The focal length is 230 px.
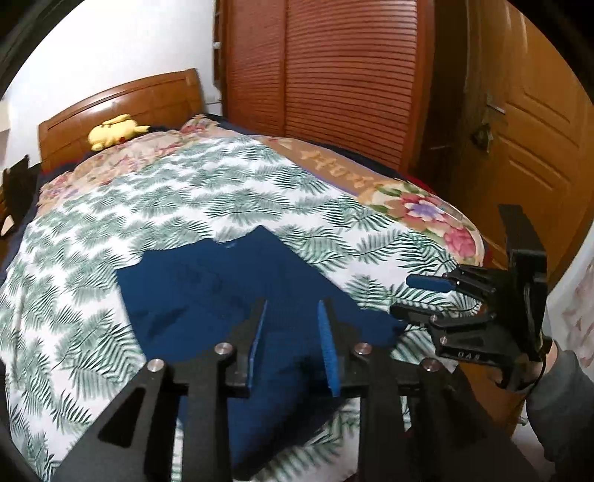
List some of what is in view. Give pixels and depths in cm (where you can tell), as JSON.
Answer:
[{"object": "door", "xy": [526, 122]}, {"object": "slatted wardrobe", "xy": [345, 77], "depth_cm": 67.3}]

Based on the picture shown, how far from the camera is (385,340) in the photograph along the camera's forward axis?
0.232 m

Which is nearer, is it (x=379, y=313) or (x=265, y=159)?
(x=379, y=313)

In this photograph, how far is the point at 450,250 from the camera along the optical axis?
0.370 metres

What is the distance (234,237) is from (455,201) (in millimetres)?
1186

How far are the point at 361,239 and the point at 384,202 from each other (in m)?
0.149

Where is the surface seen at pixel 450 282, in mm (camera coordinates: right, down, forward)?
(175, 41, 213)

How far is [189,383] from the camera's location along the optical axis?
63 mm

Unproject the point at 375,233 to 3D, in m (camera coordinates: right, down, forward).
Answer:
(0.162, -0.027, 0.442)

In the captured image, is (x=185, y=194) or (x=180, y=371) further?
(x=185, y=194)

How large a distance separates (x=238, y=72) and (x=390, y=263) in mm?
1516

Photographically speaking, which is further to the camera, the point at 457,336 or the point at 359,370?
the point at 457,336

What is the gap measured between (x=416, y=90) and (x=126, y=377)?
950 millimetres

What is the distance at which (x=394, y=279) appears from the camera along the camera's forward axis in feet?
1.156

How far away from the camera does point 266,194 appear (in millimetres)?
587

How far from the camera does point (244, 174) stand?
2.177 feet

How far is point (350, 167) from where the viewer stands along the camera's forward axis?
647 millimetres

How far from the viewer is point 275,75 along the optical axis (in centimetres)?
92.7
